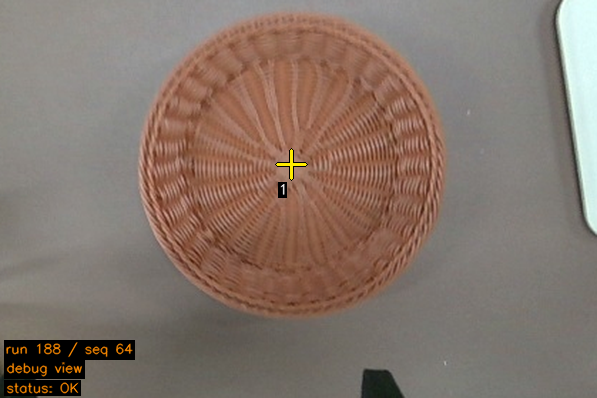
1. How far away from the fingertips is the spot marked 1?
16.5 inches
